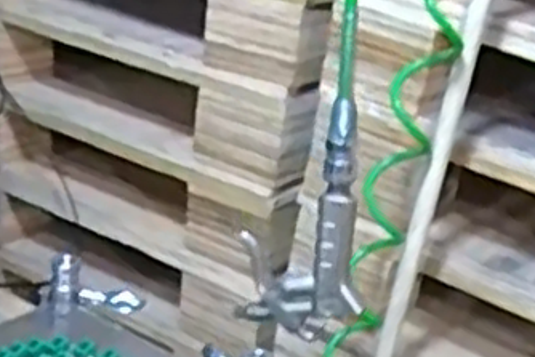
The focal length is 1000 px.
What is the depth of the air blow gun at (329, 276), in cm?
70.6
